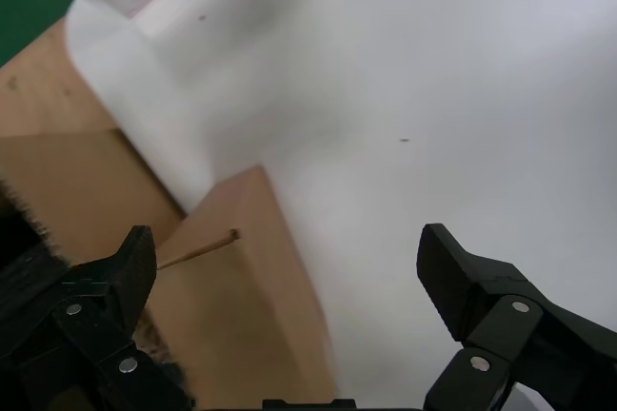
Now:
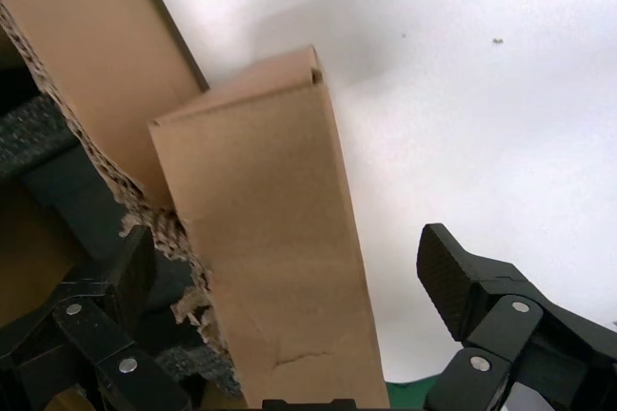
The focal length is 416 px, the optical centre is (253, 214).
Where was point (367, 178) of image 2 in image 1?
[328, 260]
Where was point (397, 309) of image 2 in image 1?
[383, 372]
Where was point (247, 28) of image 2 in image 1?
[205, 157]
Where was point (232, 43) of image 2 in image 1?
[196, 170]
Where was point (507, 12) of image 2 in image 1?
[407, 116]
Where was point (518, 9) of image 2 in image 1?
[414, 113]
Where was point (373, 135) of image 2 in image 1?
[325, 224]
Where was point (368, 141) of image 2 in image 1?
[322, 229]
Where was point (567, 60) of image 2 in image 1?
[463, 143]
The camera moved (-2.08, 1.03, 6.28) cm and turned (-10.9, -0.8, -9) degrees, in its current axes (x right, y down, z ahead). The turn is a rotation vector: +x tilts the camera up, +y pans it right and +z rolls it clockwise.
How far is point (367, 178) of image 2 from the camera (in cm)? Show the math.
Match in image 1: (328, 260)
Lens distortion: small
With the camera's turn undone = (328, 260) rotated by (10.9, 0.8, 9) degrees = (332, 193)
Parallax in x = 332 − 367 = -35 px
Pixels from centre = 332 − 253 = 79 px
Depth = (focal length × move right − pixels from centre × move ahead) / parallax = (416 × (-2.08) − 79 × 6.28) / (-35) = (-865.28 − 496.12) / (-35) = -1361.4 / (-35) = 38.9 cm
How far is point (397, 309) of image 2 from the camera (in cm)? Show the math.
Match in image 1: (383, 372)
Lens distortion: small
With the camera's turn undone = (383, 372) rotated by (10.9, 0.8, 9) degrees = (363, 305)
Parallax in x = 363 − 397 = -34 px
Pixels from centre = 363 − 253 = 110 px
Depth = (focal length × move right − pixels from centre × move ahead) / parallax = (416 × (-2.08) − 110 × 6.28) / (-34) = (-865.28 − 690.8) / (-34) = -1556.08 / (-34) = 45.8 cm
